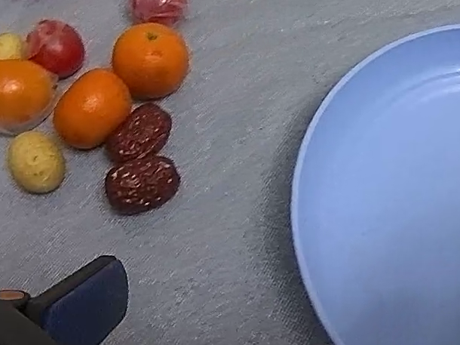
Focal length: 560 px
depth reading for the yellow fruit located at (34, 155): 22.5 centimetres
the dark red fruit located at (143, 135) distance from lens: 23.8 centimetres
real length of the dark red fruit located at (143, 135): 3.2 centimetres
